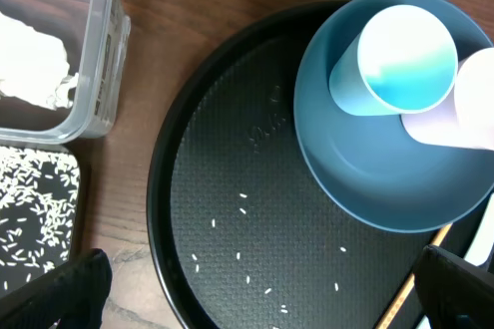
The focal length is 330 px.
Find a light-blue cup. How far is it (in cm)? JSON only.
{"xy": [393, 75], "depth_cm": 26.7}
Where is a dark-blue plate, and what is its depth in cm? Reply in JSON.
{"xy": [406, 184], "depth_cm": 30.4}
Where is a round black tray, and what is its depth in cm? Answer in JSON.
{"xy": [227, 155], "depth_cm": 28.4}
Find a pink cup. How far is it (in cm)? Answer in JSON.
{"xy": [486, 118], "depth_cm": 23.5}
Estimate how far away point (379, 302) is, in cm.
30.3
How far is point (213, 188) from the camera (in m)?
0.280
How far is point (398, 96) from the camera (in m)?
0.256
